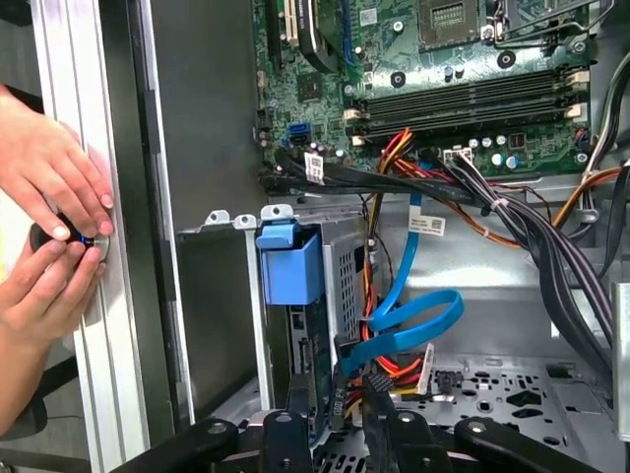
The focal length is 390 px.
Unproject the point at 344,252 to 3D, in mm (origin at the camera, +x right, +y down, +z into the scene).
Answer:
(18, 7, 222)

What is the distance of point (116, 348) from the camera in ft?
1.50

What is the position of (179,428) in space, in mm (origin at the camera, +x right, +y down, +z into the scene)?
(-71, 101, 208)

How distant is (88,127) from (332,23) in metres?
0.32

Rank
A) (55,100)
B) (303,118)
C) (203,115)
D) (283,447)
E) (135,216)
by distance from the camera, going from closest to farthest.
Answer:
1. (283,447)
2. (135,216)
3. (203,115)
4. (303,118)
5. (55,100)

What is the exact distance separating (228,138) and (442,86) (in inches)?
6.29

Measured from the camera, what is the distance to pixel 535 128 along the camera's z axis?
267mm

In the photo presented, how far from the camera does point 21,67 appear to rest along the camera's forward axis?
5.282ft

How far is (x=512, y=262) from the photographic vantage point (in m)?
0.30

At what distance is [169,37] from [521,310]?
0.998ft

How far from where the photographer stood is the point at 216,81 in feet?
0.89

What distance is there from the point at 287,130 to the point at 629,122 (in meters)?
0.24

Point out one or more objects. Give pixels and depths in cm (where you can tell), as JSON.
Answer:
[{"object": "motherboard", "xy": [463, 89], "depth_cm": 27.5}, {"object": "blue cable", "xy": [417, 337]}]

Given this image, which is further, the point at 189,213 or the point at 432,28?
the point at 432,28

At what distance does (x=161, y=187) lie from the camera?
199 mm

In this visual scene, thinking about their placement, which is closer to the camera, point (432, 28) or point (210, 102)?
point (210, 102)

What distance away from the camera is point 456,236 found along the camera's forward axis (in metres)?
0.31

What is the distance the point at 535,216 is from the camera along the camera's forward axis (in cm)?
21.9
